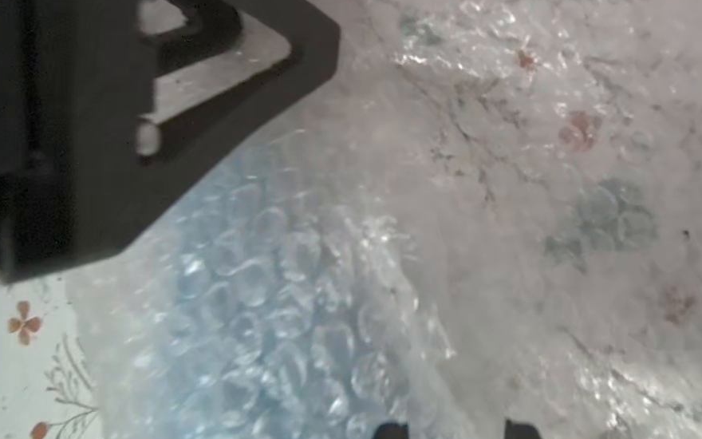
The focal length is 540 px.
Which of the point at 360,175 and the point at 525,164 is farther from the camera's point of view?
the point at 360,175

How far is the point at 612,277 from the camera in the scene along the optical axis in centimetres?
13.9

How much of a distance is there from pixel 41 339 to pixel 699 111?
0.234 m

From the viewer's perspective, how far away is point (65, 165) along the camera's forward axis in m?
0.093

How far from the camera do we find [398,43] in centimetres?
16.5

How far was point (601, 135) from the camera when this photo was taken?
0.457ft

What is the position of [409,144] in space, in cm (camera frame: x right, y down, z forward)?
(1.9, -2.2, 16.4)

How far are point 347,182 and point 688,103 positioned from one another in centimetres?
10.3

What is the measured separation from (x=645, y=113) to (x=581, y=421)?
0.267 ft

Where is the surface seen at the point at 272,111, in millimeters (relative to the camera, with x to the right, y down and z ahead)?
(-18, -26, 137)

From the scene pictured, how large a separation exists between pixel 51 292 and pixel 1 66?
0.158 m

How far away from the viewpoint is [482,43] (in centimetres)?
15.3

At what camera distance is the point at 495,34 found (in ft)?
0.497

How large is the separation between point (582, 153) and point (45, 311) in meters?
0.198

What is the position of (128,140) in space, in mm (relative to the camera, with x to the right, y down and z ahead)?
(-37, -14, 102)

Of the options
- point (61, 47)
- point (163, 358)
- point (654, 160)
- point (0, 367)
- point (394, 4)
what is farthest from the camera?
point (0, 367)

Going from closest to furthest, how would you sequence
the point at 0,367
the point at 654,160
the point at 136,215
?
the point at 136,215 < the point at 654,160 < the point at 0,367

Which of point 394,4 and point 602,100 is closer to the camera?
point 602,100

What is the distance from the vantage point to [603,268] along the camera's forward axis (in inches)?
5.52

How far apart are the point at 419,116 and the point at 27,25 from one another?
103 millimetres

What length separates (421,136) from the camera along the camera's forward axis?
162mm

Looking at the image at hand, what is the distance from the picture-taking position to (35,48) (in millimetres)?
85

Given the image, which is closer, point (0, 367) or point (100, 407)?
point (100, 407)
